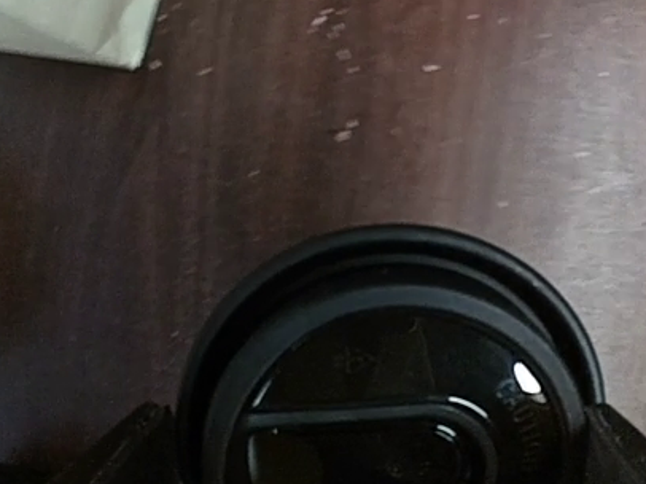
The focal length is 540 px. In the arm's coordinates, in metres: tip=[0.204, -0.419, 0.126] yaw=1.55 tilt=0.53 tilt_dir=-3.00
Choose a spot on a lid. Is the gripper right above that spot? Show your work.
Lid: at (395, 378)
Going straight down, the gripper lands at: (374, 442)
Gap right in the image ~ 0.005 m
Gap up in the image ~ 0.015 m
Image right, in the arm's axes = (cos(yaw), sin(yaw)) = (cos(1.55), sin(1.55)) = (0.021, 1.000)
Image up, in the arm's axes = (-sin(yaw), cos(yaw)) = (-1.000, 0.021)
Move = gap right * image right + gap up * image up = 0.005 * (0.021, 1.000) + 0.015 * (-1.000, 0.021) = (-0.015, 0.005) m
Target = tip + move = (0.204, -0.419) + (-0.015, 0.005) = (0.189, -0.414) m
Length of the move = sqrt((-0.015)**2 + 0.005**2) = 0.016 m
Lined up (within 0.02 m)? 0.016 < 0.02, so yes
